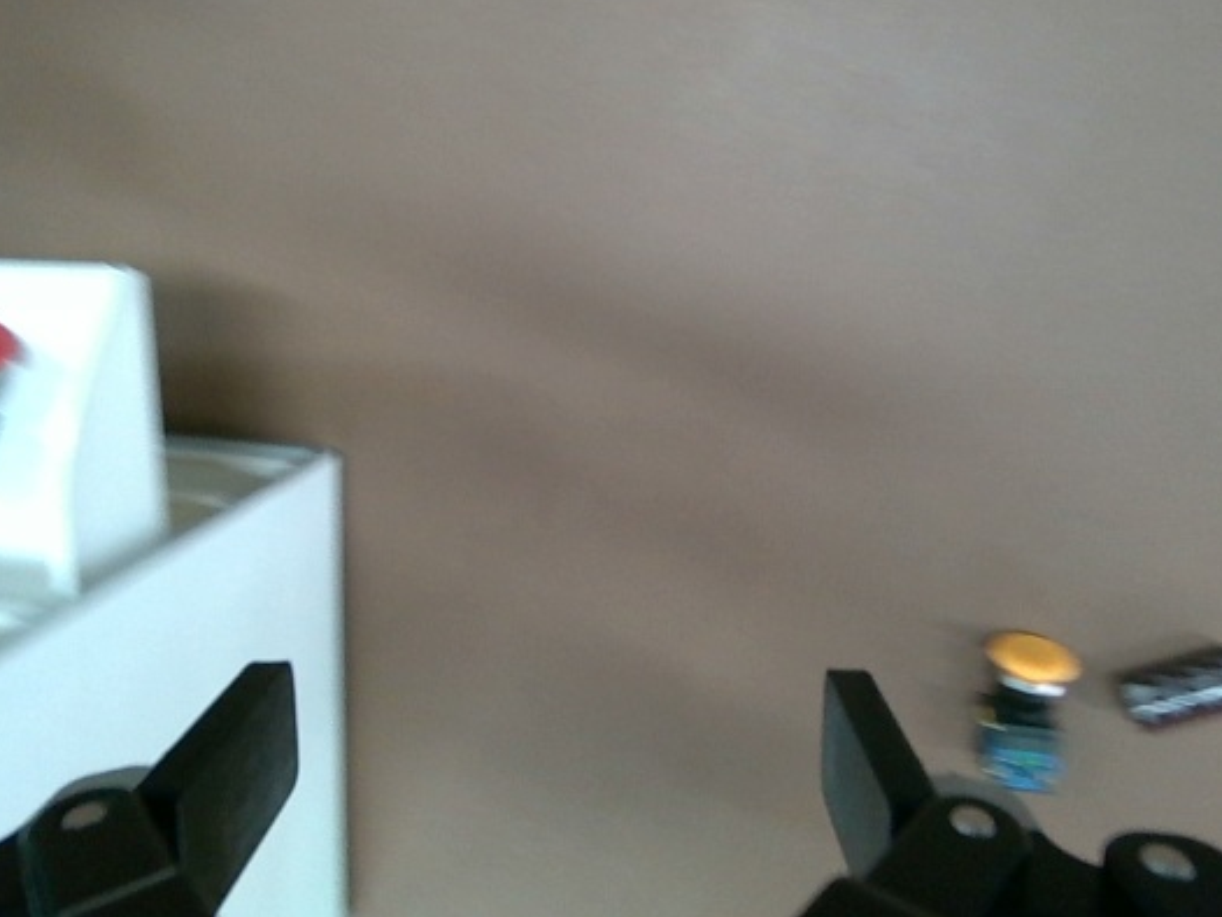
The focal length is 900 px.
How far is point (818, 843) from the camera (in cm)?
54.3
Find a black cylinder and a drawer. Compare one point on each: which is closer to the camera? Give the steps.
Black cylinder: pixel (1190, 687), depth ~ 46.9 cm
Drawer: pixel (40, 478), depth ~ 38.1 cm
Comparison: 38.1 < 46.9
Answer: drawer
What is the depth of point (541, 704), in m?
0.55
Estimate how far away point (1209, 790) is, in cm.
50.1
